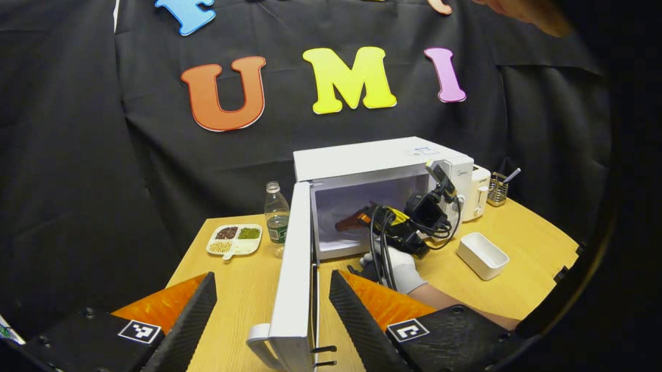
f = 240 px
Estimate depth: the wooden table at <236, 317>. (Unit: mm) 360 mm
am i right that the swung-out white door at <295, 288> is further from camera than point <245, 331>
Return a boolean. False
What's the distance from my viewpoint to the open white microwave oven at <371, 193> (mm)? 581 mm
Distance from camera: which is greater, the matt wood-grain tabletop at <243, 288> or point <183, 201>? Point <183, 201>
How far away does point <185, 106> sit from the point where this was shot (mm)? 650 mm
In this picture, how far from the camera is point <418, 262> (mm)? 511 mm
